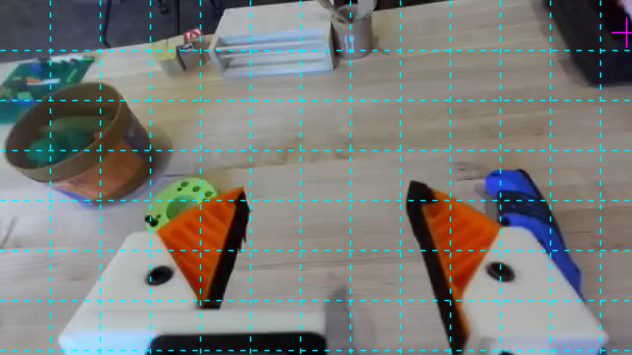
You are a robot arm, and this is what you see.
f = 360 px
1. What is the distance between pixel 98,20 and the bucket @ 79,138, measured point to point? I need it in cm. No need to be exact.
About 264 cm.
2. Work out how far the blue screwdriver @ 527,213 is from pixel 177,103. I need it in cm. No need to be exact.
About 50 cm.
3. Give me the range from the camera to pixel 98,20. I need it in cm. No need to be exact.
About 250 cm.
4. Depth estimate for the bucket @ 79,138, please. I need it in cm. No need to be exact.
About 41 cm.
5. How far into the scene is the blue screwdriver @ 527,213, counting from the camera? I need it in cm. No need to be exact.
About 34 cm.
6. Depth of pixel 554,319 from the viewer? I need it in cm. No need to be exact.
About 10 cm.
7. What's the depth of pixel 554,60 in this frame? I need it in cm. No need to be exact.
About 50 cm.
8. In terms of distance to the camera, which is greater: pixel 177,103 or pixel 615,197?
Pixel 177,103.
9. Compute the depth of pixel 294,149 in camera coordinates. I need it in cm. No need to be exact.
About 48 cm.
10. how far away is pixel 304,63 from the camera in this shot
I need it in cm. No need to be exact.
About 56 cm.
